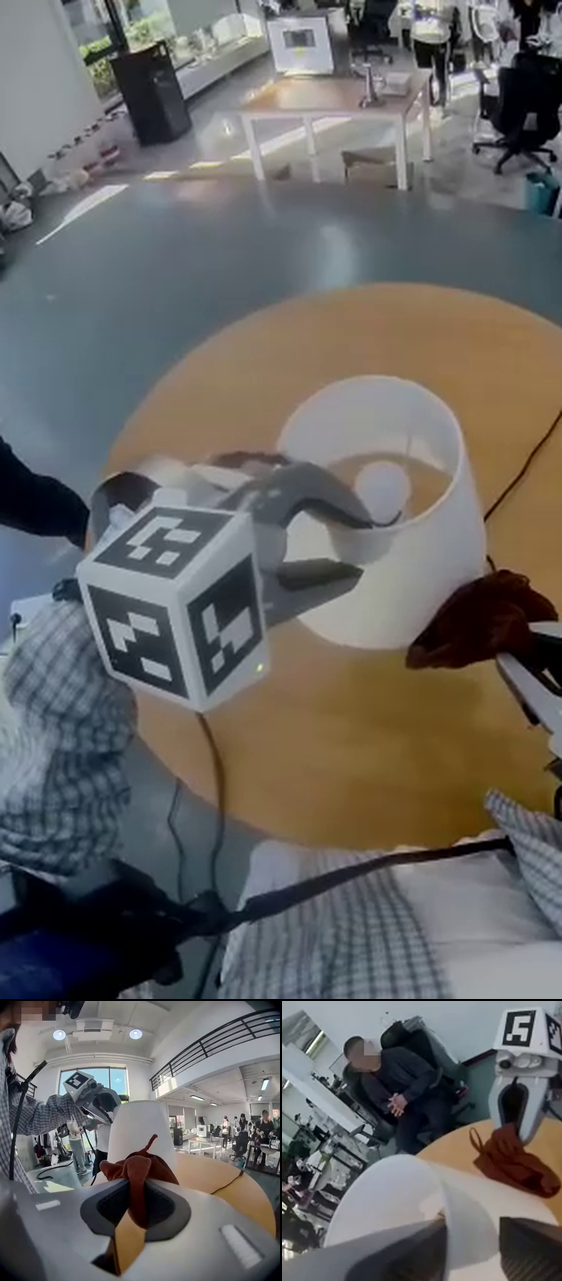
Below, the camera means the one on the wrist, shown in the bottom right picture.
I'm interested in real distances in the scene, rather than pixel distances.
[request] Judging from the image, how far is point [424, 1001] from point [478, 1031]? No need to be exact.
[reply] approx 0.7 m
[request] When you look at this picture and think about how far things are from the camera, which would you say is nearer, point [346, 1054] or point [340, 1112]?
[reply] Looks like point [346, 1054].
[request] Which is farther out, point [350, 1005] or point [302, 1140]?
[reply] Point [302, 1140], I'd say.
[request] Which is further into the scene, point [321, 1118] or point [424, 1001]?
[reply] Point [321, 1118], by depth.
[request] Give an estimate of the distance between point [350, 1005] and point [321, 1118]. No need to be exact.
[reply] Roughly 2.0 m in a straight line.
